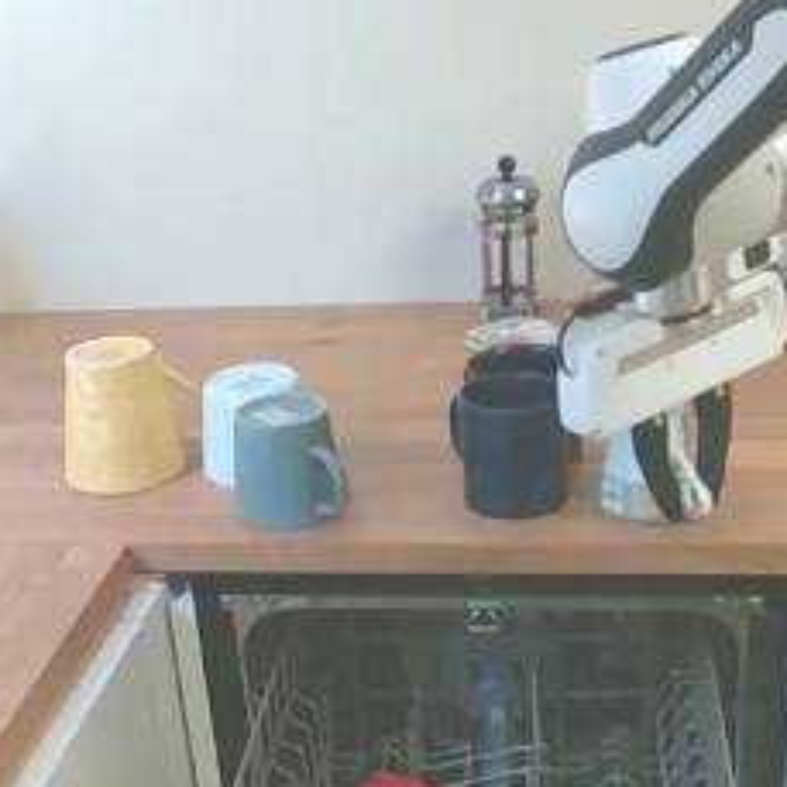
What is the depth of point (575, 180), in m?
0.821
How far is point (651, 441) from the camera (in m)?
1.003
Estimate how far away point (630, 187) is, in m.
0.787
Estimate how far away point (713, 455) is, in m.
1.033
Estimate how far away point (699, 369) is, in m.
0.993
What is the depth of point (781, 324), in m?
1.024
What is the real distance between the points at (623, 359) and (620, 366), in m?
0.005
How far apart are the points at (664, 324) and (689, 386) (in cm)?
5.8
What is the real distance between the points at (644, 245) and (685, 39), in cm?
18.1
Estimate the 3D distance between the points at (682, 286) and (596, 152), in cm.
16.5
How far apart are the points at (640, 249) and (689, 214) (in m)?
0.034
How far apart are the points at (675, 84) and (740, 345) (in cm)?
31.0
